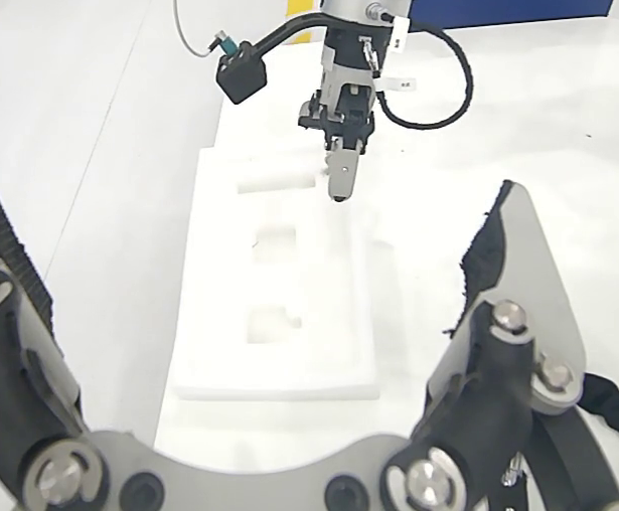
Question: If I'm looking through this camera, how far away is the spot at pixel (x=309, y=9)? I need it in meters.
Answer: 1.672

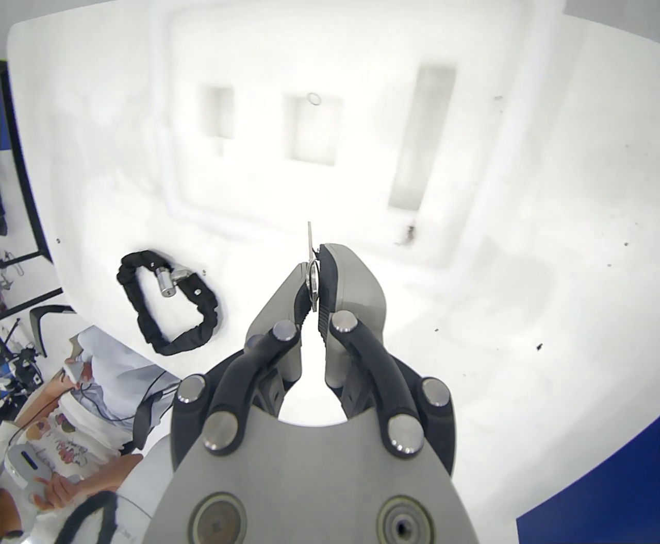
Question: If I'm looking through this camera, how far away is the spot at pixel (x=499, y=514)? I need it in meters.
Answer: 0.313

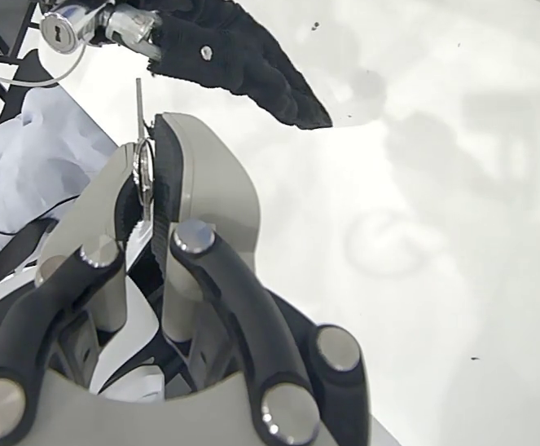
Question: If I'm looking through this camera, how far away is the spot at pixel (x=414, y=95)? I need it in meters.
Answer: 0.404

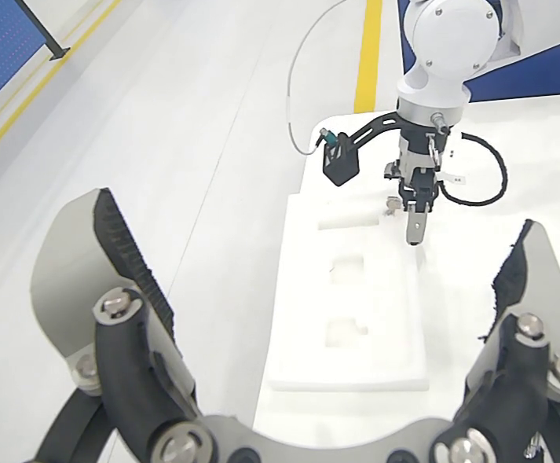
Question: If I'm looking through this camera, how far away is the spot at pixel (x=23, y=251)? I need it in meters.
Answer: 1.811

